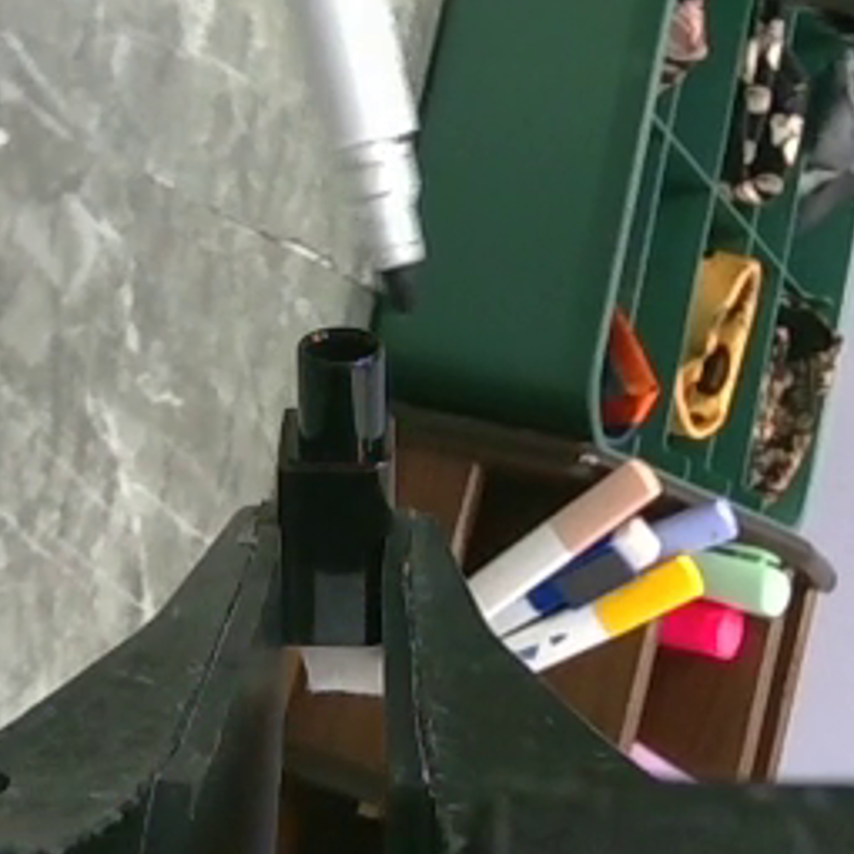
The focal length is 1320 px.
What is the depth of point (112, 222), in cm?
32.4
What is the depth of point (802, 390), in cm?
63.9
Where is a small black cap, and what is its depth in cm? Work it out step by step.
Location: (343, 386)
Endpoints: (341, 329), (341, 463)
Span in the image = 463 − 329 = 134 px
Real span ≈ 1.4 cm
Distance from the camera = focal length × real span / span in the image = 1320 × 1.4 / 134 = 13.8 cm
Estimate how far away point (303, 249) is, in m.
0.397
